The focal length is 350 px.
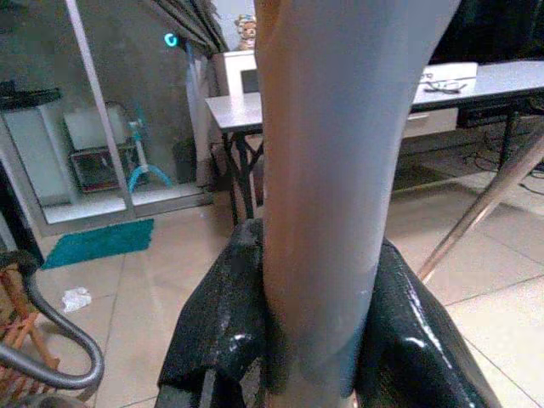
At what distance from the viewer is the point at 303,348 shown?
0.06m

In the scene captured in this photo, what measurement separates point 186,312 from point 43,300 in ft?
4.11

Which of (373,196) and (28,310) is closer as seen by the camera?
(373,196)

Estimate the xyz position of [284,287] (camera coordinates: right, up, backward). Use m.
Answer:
(0.001, -0.014, -0.059)

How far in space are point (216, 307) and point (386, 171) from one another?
0.117 feet

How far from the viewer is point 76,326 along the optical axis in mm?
1086

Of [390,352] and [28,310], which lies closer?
[390,352]

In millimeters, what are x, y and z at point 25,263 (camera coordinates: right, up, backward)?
(-671, -154, -927)

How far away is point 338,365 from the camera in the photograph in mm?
64

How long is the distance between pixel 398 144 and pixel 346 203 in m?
0.01

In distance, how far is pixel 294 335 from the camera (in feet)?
0.20

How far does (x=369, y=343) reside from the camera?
6.2cm

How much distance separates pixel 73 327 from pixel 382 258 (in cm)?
125.5

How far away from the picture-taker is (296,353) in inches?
2.50

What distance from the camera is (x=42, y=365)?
2.693 feet

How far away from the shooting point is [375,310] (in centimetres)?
6.1

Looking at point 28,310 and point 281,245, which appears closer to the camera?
point 281,245

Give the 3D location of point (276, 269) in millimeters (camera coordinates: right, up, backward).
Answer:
(0, -11, -59)

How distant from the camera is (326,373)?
0.212 ft

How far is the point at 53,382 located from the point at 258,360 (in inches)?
39.65

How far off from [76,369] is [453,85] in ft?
4.81
